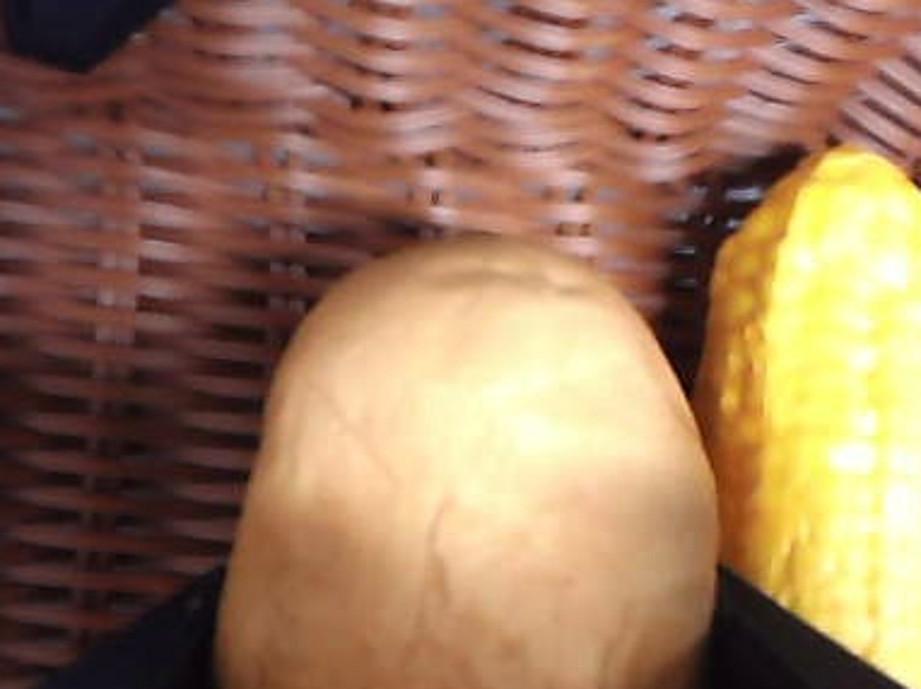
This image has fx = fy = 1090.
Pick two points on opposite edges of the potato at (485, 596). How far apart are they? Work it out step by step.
Real span ≈ 4.9 cm
Opposite edges: (223, 596), (714, 596)
Apparent span = 714 − 223 = 491 px
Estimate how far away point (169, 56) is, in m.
0.159
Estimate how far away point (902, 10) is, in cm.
15.6
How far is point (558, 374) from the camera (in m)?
0.103
